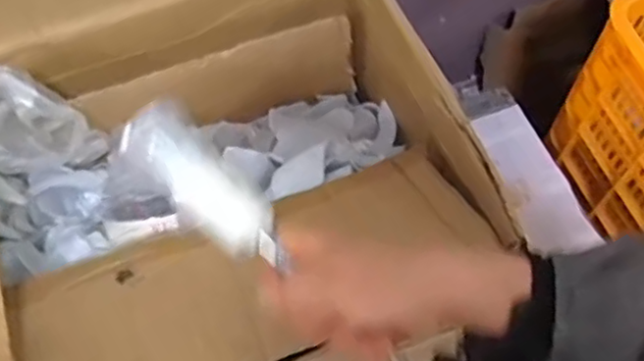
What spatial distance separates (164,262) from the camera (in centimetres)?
52.5

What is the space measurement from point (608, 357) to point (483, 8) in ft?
2.776

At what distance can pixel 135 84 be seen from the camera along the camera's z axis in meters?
0.623

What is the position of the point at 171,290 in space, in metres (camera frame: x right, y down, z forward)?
(-0.113, 0.083, 0.505)

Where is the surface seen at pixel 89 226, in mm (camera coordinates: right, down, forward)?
(-217, 43, 630)

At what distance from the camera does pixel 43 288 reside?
522 millimetres

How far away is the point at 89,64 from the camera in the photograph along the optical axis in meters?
0.645

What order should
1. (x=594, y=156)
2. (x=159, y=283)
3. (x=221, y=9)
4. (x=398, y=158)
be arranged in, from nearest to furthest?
1. (x=159, y=283)
2. (x=398, y=158)
3. (x=221, y=9)
4. (x=594, y=156)

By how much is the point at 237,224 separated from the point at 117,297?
16.1 centimetres

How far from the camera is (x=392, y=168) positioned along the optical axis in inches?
23.07

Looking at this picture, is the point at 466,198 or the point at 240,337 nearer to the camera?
the point at 240,337

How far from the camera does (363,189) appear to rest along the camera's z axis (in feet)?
1.866

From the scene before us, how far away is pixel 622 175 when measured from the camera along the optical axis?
2.956 ft

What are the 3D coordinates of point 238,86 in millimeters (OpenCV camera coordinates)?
(-84, -94, 678)

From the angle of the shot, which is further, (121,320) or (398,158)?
(398,158)

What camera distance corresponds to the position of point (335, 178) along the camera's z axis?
0.600m

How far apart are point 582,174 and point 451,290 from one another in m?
0.734

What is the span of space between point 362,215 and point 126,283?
7.53 inches

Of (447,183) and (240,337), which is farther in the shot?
(447,183)

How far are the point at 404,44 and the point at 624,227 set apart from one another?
0.540 metres

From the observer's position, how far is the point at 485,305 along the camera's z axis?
0.367 metres

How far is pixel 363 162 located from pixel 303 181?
6.3 centimetres

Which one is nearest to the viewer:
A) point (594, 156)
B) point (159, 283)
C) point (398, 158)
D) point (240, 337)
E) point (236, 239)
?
point (236, 239)
